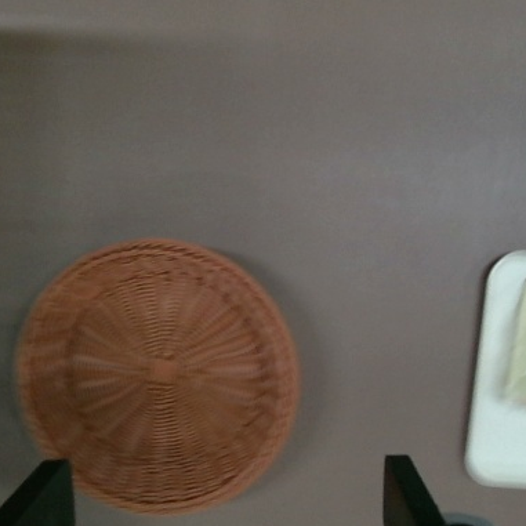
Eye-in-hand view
Which side edge of the image, right or left, would the basket at x=156, y=373 reach first if pushed sideways along the shortest route out?
left
A card covers exactly one half of the image, right or left. Which half must it be if the part of the basket at x=156, y=373 is showing?
right
